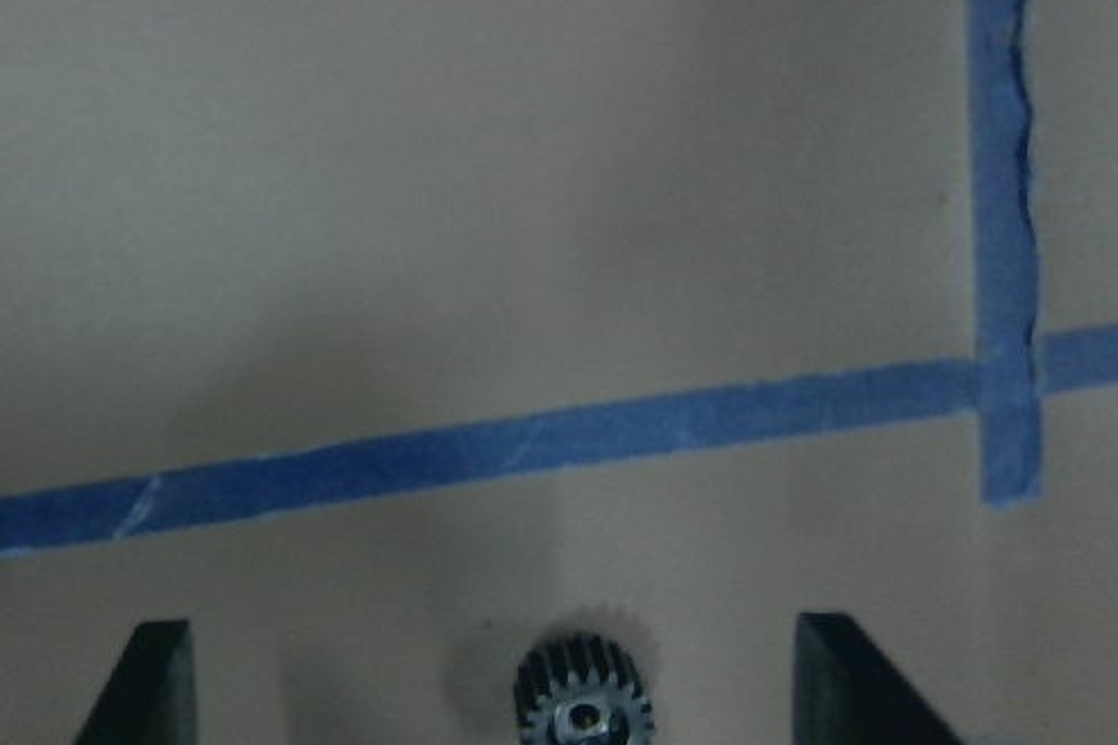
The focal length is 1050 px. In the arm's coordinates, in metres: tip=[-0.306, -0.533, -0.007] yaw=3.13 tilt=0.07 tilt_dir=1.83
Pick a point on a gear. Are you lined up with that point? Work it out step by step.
Gear: at (585, 707)
Spot straight below the gripper: (480, 602)
Offset right in the image ≈ 0.016 m
Offset up in the image ≈ -0.017 m
Image right, in the arm's axes = (cos(yaw), sin(yaw)) = (cos(3.13), sin(3.13)) = (-1.000, 0.012)
Image up, in the arm's axes = (-sin(yaw), cos(yaw)) = (-0.012, -1.000)
Move = offset right × image right + offset up × image up = 0.016 × (-1.000, 0.012) + (-0.017) × (-0.012, -1.000) = (-0.016, 0.017) m
Goal = tip + move = (-0.306, -0.533) + (-0.016, 0.017) = (-0.322, -0.516) m
Distance to move = √((-0.016)² + 0.017²) = 0.023 m
Lined up (within 0.02 m)? 0.023 ≥ 0.02, so no
